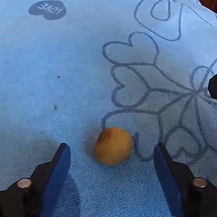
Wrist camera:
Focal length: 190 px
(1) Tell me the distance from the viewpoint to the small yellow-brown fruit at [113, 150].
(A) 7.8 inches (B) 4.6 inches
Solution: B
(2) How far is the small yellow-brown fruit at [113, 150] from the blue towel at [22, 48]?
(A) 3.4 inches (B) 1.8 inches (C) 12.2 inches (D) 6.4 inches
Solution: D
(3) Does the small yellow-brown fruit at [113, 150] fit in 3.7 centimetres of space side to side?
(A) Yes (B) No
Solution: A
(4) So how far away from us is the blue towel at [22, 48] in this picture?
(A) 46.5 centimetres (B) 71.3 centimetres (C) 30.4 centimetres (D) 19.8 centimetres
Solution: D
